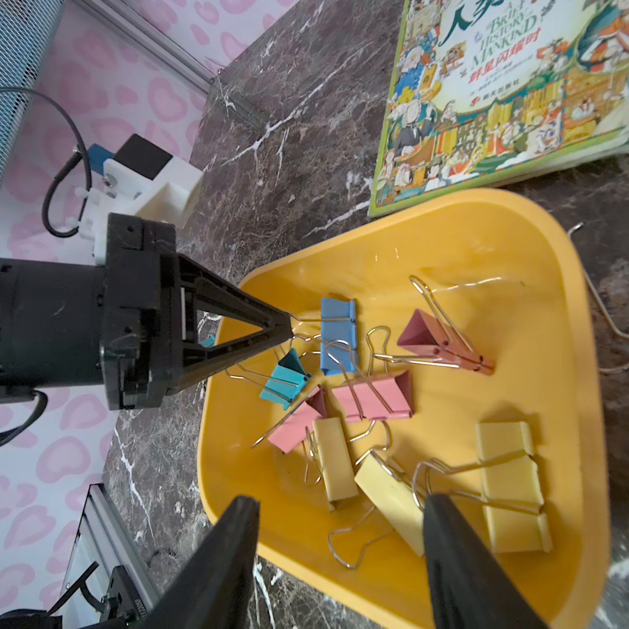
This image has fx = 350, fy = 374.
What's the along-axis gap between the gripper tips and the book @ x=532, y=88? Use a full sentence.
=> The forward distance from the fingertips along the gripper's pointing direction to the book @ x=532, y=88 is 177 millimetres.
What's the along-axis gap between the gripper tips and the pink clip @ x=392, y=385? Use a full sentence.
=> The forward distance from the fingertips along the gripper's pointing direction to the pink clip @ x=392, y=385 is 109 millimetres.
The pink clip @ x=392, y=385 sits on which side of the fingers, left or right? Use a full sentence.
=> Horizontally, the pink clip @ x=392, y=385 is offset from the gripper to the right.
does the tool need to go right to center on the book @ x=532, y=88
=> yep
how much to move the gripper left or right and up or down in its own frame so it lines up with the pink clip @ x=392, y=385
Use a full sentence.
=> It's 33 millimetres right and 41 millimetres down in the gripper's frame.
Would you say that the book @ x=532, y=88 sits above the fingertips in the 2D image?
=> Yep.
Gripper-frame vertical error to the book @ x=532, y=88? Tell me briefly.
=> It's 107 millimetres up.
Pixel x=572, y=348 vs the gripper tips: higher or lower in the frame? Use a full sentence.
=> Pixel x=572, y=348 is higher in the frame.
